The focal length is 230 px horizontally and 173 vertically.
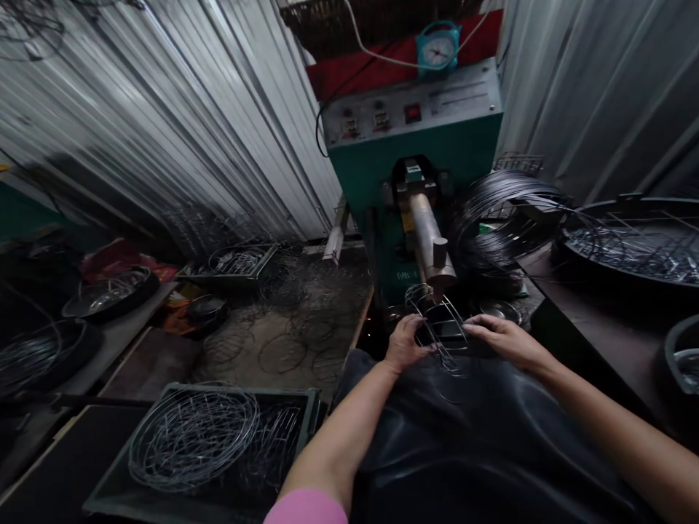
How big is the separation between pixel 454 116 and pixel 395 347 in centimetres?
60.0

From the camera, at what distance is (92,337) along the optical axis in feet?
3.679

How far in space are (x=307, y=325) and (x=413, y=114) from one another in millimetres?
1202

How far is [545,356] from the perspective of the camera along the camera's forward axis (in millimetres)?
276

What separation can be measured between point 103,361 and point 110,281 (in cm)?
61.3

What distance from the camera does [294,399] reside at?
28.63 inches

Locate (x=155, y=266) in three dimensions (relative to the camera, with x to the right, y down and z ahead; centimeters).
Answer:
(-137.8, 4.2, 170.1)

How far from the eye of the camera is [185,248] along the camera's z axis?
1504 millimetres

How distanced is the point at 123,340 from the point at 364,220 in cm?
136.4

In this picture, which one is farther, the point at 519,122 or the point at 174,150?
the point at 174,150

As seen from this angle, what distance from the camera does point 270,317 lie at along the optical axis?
142.5cm

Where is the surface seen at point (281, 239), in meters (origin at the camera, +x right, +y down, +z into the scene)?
(-0.451, -0.198, 1.554)

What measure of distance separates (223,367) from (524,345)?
1406 millimetres

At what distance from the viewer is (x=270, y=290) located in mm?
1417

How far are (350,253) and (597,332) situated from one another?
1.039 meters

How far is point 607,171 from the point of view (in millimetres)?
1141

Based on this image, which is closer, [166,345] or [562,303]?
[562,303]

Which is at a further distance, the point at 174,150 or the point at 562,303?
the point at 174,150

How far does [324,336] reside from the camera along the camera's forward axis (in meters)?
1.126

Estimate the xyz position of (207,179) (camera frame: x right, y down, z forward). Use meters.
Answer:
(-0.766, -0.588, 1.299)

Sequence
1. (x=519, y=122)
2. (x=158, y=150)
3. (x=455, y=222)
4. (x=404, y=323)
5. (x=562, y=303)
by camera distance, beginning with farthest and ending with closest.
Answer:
(x=158, y=150) → (x=519, y=122) → (x=562, y=303) → (x=455, y=222) → (x=404, y=323)

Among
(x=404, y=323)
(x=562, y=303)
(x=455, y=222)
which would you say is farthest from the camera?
(x=562, y=303)

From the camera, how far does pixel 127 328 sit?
118.1 centimetres
